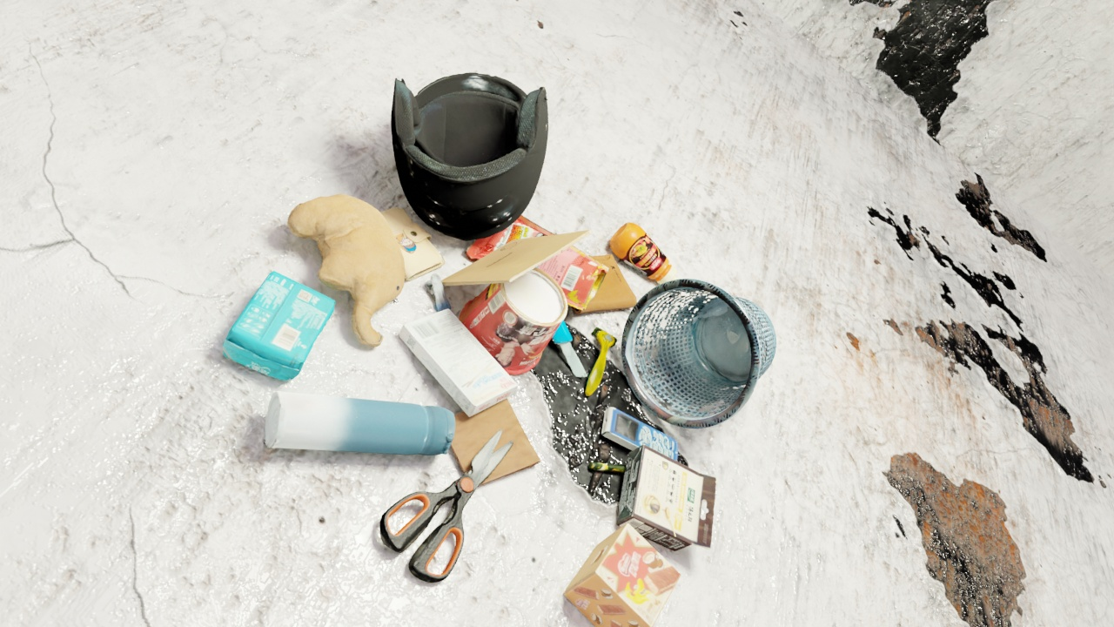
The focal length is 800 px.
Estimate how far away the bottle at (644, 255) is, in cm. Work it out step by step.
Opposite edges: (616, 231), (666, 275)
True span across the view ~ 12.1 cm
Apparent span = sqrt((666 - 616)**2 + (275 - 231)**2) = 67 px
Distance from the camera = focal length * true span / apparent span = 800 * 12.1 / 67 = 144.5 cm
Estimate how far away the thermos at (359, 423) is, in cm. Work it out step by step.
Opposite edges: (265, 418), (454, 432)
True span across the view ~ 22.4 cm
Apparent span = sqrt((454 - 265)**2 + (432 - 418)**2) = 190 px
Distance from the camera = focal length * true span / apparent span = 800 * 22.4 / 190 = 94.3 cm
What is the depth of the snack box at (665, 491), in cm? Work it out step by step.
Opposite edges: (665, 456), (665, 547)
True span across the view ~ 12.8 cm
Apparent span = 547 - 456 = 91 px
Distance from the camera = focal length * true span / apparent span = 800 * 12.8 / 91 = 112.5 cm
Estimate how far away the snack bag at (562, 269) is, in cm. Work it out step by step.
Opposite edges: (476, 240), (594, 297)
True span across the view ~ 20.8 cm
Apparent span = sqrt((594 - 476)**2 + (297 - 240)**2) = 131 px
Distance from the camera = focal length * true span / apparent span = 800 * 20.8 / 131 = 127.0 cm
